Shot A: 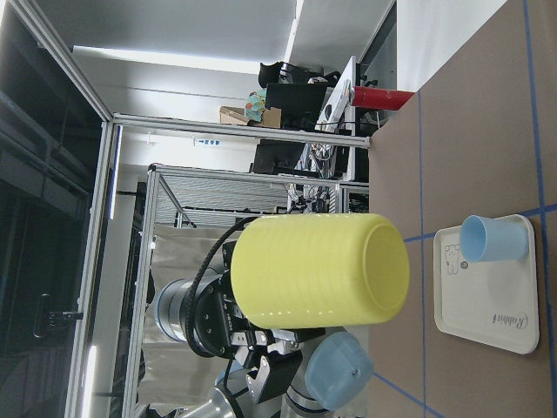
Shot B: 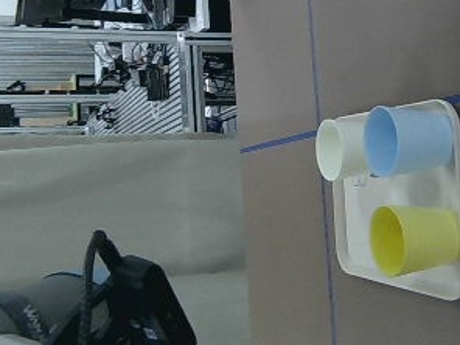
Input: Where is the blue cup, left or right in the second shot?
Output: right
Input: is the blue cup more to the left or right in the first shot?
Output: right
